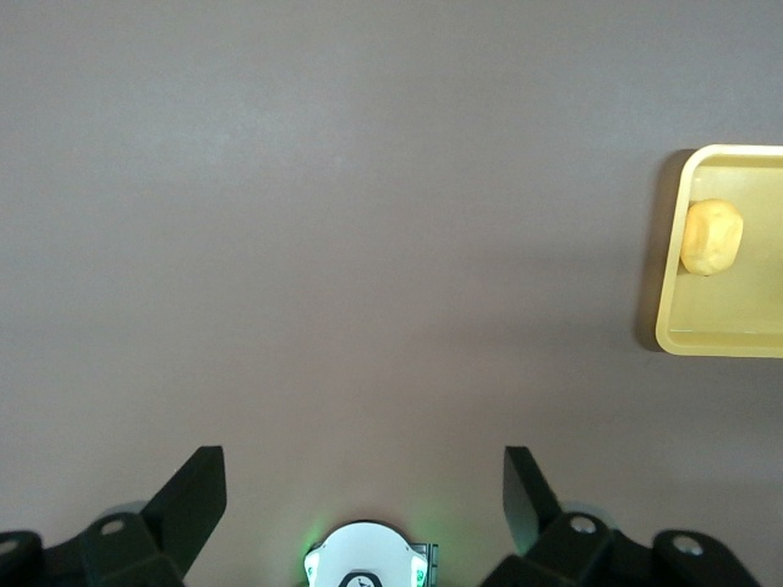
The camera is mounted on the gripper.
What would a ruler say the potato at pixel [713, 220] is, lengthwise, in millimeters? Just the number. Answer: 89
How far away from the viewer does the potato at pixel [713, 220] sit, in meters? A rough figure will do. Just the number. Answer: 0.54
